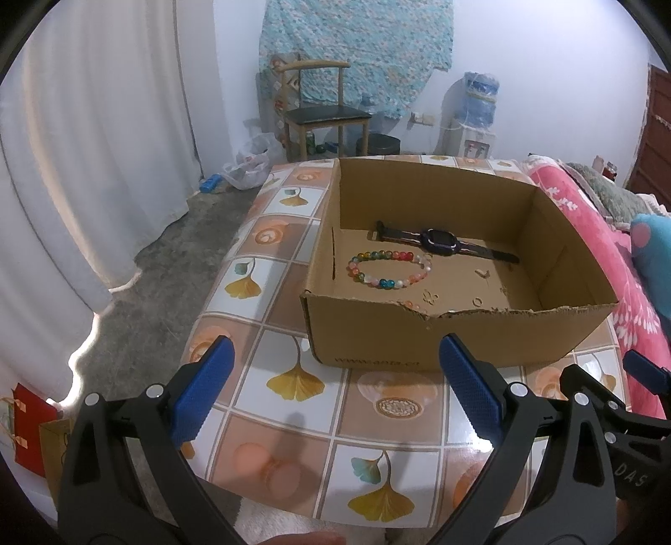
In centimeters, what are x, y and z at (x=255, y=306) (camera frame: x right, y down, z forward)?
(-9.4, 4.6, 27.9)

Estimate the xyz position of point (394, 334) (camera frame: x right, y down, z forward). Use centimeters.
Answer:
(3.9, 4.7, 17.0)

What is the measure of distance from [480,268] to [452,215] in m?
0.084

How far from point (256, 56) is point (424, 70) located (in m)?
1.189

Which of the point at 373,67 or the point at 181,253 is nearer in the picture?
the point at 181,253

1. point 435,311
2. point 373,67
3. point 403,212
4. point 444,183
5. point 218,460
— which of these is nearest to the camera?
point 218,460

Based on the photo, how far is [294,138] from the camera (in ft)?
4.759

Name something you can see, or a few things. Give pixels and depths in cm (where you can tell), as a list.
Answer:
- wooden chair (323, 113): 120.6 cm
- dark wristwatch (440, 240): 33.2 cm
- water dispenser (474, 113)
- open cardboard box (369, 331): 17.0 cm
- table (294, 428): 18.8 cm
- multicoloured bead bracelet (388, 268)

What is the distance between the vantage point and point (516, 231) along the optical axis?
33.3 centimetres

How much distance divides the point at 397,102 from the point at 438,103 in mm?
309

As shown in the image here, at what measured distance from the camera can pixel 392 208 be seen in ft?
1.123

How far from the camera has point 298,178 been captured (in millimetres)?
499

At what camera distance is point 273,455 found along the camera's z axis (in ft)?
0.552

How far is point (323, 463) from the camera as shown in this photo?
0.543 ft

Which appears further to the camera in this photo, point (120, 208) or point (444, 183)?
point (120, 208)

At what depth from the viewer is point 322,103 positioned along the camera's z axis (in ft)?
5.260

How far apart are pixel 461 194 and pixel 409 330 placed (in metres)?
0.237

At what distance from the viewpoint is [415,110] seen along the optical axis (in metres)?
1.546
